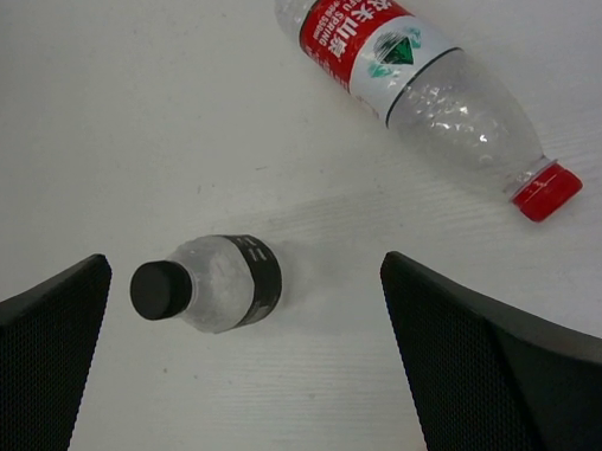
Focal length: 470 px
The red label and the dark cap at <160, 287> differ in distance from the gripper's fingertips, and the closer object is the dark cap.
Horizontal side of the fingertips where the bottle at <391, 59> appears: right
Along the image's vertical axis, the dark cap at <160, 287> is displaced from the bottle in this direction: down.
